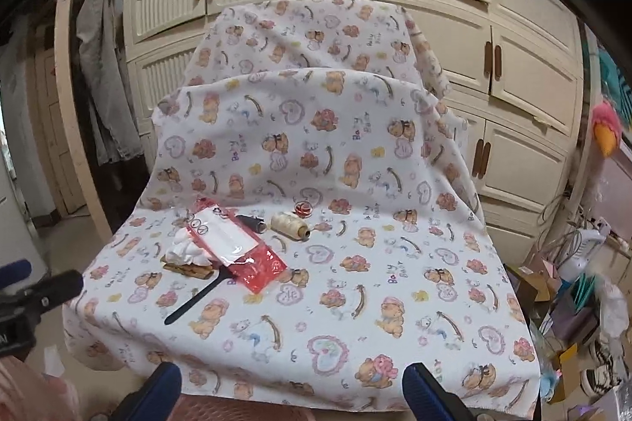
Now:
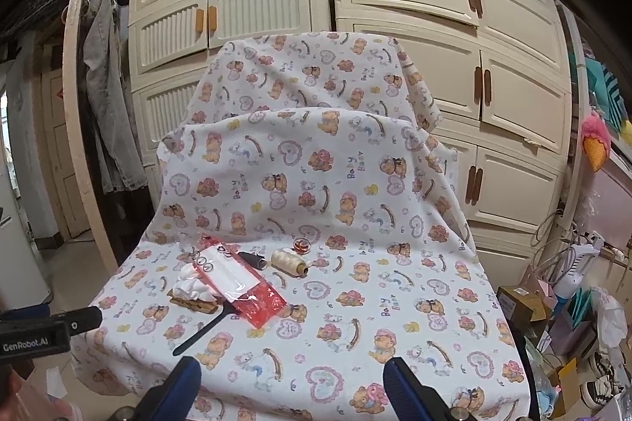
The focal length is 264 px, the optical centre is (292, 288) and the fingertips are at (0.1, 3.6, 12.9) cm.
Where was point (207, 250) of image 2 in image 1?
[202, 212]
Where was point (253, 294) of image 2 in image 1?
[250, 257]
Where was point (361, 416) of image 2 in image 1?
[366, 391]
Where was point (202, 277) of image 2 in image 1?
[197, 241]
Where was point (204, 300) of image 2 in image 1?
[199, 265]
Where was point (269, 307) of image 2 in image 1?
[268, 271]
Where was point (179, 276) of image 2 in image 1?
[173, 241]
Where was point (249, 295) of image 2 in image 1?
[246, 258]
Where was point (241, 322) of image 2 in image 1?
[238, 287]
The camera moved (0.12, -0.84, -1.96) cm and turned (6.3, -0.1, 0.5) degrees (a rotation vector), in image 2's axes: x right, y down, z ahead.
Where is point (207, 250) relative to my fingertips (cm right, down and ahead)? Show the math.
Same point in image 1: (202, 212)
Lens distortion: small
With the camera's turn undone = (202, 212) rotated by (-6.3, 0.1, -0.5) degrees = (204, 243)
Shift in y = 243 - 250 = -7 px, too small to triangulate
Depth ≈ 30.5 cm
Right of the camera ≈ -10.2 cm
Down from the camera ≈ -4.5 cm
Offset = (right, down, depth) - fingertips = (-10.2, -4.5, 30.5) - (0.1, 3.6, 12.9) = (-10.3, -8.1, 17.6) cm
Between the fingers? no
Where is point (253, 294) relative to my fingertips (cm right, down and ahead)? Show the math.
Same point in image 1: (250, 257)
Lens distortion: small
With the camera's turn undone = (250, 257) rotated by (-6.3, 0.1, -0.5) degrees = (251, 287)
Shift in y = 287 - 294 = -7 px, too small to triangulate
Depth ≈ 28.3 cm
Right of the camera = (x - centre x) · depth / focal length = (253 - 292) · 28.3 / 264 = -4.2 cm
Down from the camera = (y - centre y) · depth / focal length = (294 - 288) · 28.3 / 264 = 0.6 cm
Offset = (right, down, depth) - fingertips = (-4.2, 0.6, 28.3) - (0.1, 3.6, 12.9) = (-4.3, -3.0, 15.4) cm
Between the fingers? no
